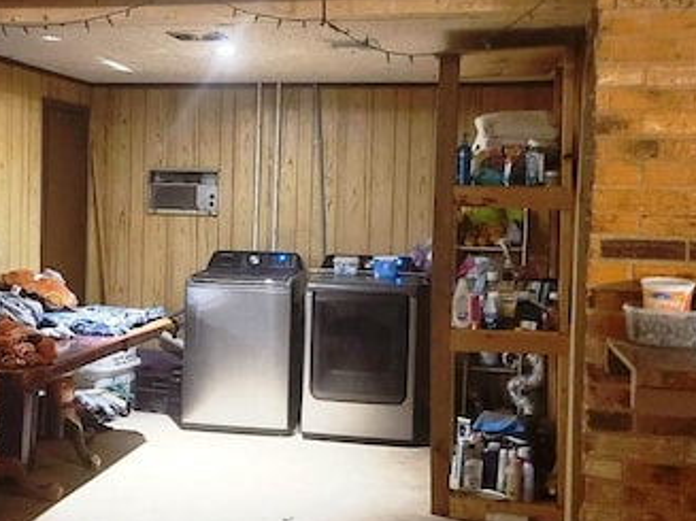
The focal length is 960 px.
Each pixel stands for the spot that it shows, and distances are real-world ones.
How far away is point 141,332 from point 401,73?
1.96 meters

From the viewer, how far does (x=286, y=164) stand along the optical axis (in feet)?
18.7

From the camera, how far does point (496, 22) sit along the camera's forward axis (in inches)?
138

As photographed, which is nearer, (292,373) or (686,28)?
(686,28)

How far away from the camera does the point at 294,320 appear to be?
5.16 metres

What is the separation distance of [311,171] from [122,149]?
1.22m

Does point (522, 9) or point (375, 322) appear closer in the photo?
point (522, 9)

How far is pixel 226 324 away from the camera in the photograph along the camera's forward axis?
16.7 ft

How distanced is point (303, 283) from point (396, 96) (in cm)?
122

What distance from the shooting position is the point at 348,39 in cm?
405

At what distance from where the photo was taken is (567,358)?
3792 mm

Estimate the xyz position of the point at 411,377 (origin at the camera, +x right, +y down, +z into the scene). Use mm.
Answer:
(323, 600, 4966)

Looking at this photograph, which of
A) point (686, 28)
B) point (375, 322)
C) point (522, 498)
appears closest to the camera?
point (686, 28)

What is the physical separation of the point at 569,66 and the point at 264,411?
2.39 m

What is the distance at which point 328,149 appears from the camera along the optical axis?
18.6 ft

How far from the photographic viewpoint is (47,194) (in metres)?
5.33

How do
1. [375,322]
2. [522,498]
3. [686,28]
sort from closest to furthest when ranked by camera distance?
[686,28], [522,498], [375,322]

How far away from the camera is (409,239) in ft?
18.6

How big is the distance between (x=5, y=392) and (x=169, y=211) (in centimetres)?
193

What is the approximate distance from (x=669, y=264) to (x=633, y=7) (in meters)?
0.72

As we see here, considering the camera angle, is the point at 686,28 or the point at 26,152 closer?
the point at 686,28

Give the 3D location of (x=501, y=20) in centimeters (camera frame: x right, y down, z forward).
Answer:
(54, -85, 345)

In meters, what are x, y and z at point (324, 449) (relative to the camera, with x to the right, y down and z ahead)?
(-0.12, 0.96, 4.90)
